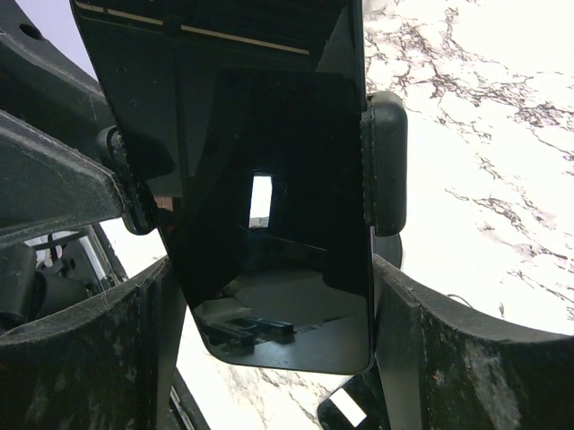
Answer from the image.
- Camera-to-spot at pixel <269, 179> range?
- About 9.8 cm.
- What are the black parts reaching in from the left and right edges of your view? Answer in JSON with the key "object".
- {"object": "gripper fingers"}
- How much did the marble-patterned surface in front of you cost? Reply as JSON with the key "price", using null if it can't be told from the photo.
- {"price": null}
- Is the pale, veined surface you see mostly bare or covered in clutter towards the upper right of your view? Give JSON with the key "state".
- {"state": "mostly bare"}
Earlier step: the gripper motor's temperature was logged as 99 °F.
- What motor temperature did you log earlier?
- 99 °F
